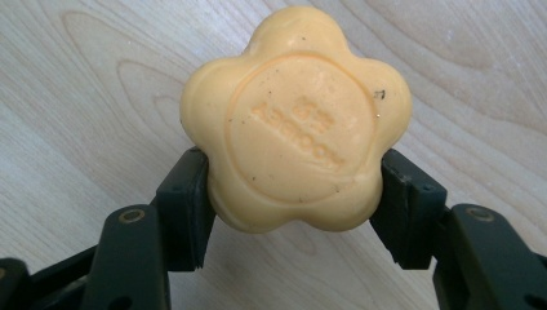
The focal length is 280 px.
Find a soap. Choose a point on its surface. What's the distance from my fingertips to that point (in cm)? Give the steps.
Where the fingertips would meet: at (295, 171), depth: about 11.2 cm
Soap: at (297, 107), depth: about 6.7 cm
Forward = object depth - fingertip depth = 6.7 - 11.2 = -4.5 cm
Right of the fingertips: about -0.3 cm
Down from the fingertips: about -1.8 cm
Total distance = sqrt(forward^2 + right^2 + down^2) = sqrt((-4.5)^2 + (-0.3)^2 + (-1.8)^2) = 4.9 cm
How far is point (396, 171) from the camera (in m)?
0.077
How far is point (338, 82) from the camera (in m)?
0.067
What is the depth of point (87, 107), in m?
0.123
